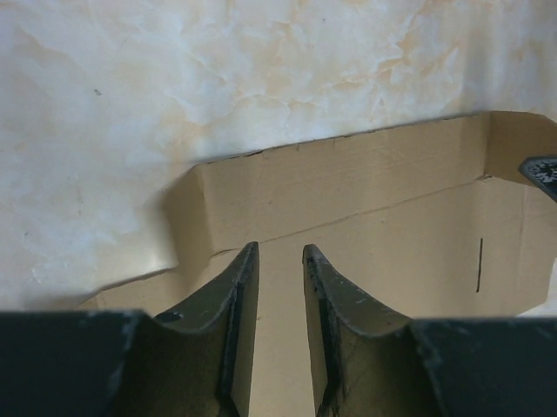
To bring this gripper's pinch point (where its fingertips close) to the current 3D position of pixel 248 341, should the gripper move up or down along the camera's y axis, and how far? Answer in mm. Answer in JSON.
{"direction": "down", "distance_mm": 23}

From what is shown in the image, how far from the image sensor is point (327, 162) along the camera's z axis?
0.765 ft

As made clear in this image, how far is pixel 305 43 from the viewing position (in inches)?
8.14

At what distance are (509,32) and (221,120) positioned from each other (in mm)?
257

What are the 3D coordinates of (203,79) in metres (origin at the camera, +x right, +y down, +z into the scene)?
(-0.044, -0.071, 0.186)

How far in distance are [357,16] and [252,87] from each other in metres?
0.086

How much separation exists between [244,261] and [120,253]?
0.102 metres

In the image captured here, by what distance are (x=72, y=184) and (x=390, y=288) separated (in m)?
0.245

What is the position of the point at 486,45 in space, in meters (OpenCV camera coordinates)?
(0.165, -0.132, 0.272)

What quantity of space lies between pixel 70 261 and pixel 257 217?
10.7cm

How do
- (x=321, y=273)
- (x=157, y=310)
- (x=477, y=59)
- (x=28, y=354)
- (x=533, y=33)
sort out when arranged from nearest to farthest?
(x=28, y=354) → (x=321, y=273) → (x=157, y=310) → (x=477, y=59) → (x=533, y=33)

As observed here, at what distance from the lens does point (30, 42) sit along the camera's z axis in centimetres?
15.1

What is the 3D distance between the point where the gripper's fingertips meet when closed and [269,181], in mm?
78

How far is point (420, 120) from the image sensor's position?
0.854ft

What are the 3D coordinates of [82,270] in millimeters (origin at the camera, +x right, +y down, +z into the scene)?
(-109, 33, 183)

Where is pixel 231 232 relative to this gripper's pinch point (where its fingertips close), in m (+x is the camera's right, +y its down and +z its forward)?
(-0.034, -0.004, 0.066)

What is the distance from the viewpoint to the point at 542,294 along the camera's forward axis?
408mm

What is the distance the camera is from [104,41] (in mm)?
163

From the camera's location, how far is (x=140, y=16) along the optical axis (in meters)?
0.167

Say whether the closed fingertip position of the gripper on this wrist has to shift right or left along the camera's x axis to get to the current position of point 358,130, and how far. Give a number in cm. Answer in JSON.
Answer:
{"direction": "right", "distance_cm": 5.2}

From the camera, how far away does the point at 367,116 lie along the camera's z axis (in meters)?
0.239

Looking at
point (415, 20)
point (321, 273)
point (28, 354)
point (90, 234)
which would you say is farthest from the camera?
point (415, 20)

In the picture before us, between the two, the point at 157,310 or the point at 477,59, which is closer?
the point at 157,310

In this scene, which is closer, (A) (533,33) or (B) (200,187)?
(B) (200,187)

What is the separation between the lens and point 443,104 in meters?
0.266

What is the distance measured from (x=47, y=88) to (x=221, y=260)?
0.129 meters

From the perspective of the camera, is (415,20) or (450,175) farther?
(450,175)
